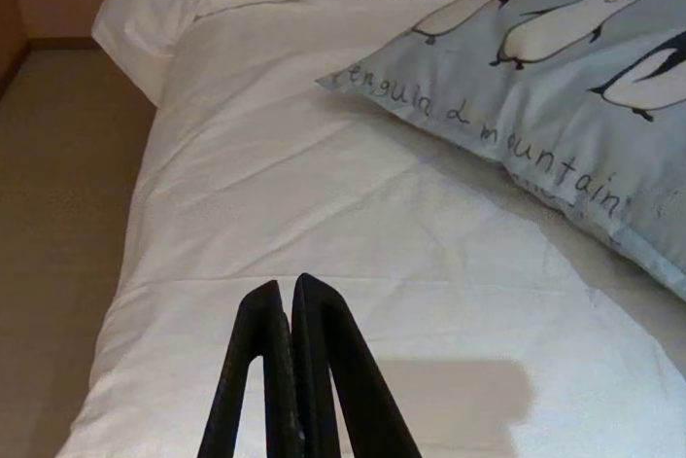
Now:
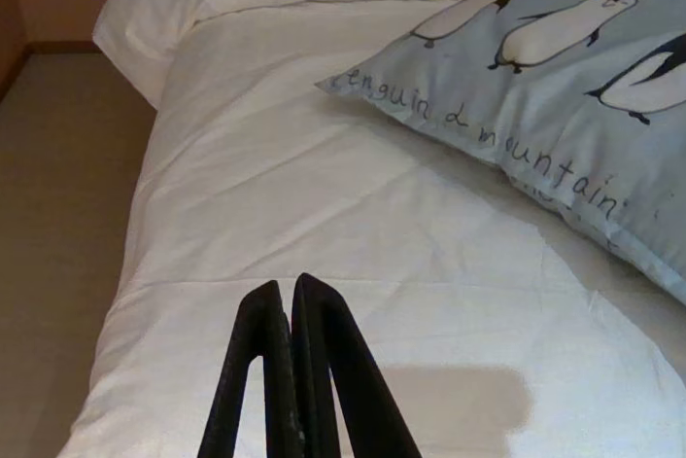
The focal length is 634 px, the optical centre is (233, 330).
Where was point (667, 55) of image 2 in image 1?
[670, 52]
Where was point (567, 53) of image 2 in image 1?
[570, 50]
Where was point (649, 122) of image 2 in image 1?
[652, 118]
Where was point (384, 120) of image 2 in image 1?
[385, 116]
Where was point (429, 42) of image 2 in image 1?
[431, 38]
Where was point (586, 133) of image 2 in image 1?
[589, 130]
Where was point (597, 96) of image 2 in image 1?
[599, 93]
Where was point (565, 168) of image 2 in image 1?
[568, 165]
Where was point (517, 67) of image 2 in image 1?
[519, 63]
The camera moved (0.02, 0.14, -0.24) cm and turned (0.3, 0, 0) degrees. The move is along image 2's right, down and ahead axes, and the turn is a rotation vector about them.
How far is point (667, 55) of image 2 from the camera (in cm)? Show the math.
In image 1: (670, 52)
Lens distortion: small
Corrected for the turn = (670, 52) rotated by (-0.3, 0, 0) degrees = (669, 56)
Shift in x = 669 - 667 = 2 px, too small to triangulate
Depth by eye: about 48.6 cm
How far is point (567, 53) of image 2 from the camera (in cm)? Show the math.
In image 1: (570, 50)
Lens distortion: small
Corrected for the turn = (570, 50) rotated by (-0.3, 0, 0) degrees = (569, 54)
Shift in x = 569 - 567 = 2 px, too small to triangulate
Depth by eye: about 52.6 cm
